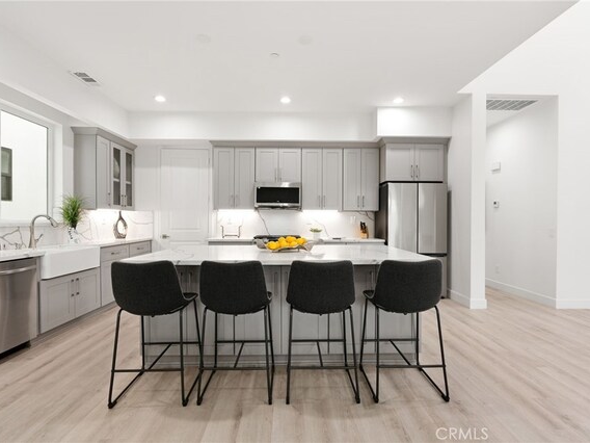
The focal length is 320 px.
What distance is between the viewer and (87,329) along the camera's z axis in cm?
375

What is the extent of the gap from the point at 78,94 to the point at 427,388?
16.1 ft

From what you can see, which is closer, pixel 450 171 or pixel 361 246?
pixel 361 246

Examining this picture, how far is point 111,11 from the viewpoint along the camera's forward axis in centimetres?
265

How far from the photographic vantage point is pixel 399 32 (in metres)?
2.94

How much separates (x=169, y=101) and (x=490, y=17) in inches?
158

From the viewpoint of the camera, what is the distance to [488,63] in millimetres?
3562

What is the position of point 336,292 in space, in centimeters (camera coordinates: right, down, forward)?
(28, 48, 219)

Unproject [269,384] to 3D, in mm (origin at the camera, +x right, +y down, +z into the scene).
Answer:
(-174, 1106, 2208)

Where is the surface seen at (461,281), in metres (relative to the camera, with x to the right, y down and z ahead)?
(2.46, 0.88, 4.80)

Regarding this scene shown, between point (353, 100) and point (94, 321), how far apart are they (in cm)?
453

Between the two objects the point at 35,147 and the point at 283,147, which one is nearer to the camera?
the point at 35,147

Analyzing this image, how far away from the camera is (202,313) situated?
8.87 ft

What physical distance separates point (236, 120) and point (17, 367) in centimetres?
406

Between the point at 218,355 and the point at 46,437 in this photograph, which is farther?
the point at 218,355

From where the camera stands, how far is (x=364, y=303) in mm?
2752

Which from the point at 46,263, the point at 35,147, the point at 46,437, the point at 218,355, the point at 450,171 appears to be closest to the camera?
the point at 46,437

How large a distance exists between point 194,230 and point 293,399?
13.6 ft

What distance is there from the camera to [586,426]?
6.48 ft

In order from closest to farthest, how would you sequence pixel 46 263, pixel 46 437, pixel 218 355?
pixel 46 437, pixel 218 355, pixel 46 263

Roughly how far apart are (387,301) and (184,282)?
5.35ft

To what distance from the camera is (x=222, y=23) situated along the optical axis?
2824mm

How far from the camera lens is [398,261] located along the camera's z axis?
217 cm
